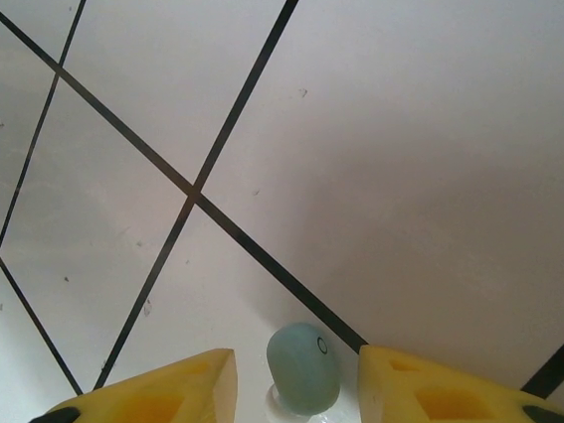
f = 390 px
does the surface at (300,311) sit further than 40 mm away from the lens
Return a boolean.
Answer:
true
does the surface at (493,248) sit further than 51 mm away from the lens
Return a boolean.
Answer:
true
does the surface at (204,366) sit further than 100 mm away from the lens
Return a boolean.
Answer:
false
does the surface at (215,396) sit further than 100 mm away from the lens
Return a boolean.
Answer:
false
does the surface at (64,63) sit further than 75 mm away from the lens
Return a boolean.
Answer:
true
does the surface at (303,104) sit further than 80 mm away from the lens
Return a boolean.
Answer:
true
